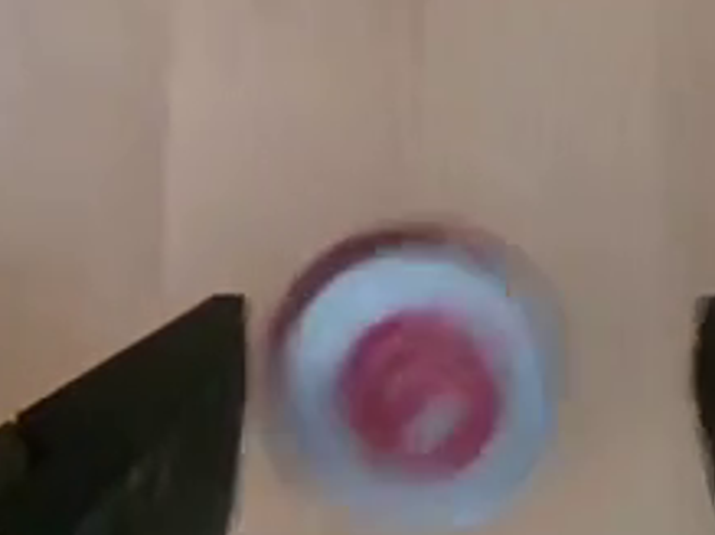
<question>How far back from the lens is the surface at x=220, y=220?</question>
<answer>20 cm</answer>
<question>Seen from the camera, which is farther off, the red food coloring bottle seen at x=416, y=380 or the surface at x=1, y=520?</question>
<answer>the red food coloring bottle seen at x=416, y=380</answer>
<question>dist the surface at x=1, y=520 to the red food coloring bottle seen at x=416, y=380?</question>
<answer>4 cm</answer>
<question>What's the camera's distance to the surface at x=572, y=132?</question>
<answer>20 cm</answer>
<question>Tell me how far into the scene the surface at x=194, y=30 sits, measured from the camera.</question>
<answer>20 cm</answer>
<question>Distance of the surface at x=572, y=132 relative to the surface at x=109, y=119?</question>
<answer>9 cm</answer>
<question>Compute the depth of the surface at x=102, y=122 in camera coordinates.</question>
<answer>20 cm</answer>
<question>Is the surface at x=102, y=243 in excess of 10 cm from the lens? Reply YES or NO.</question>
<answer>YES</answer>
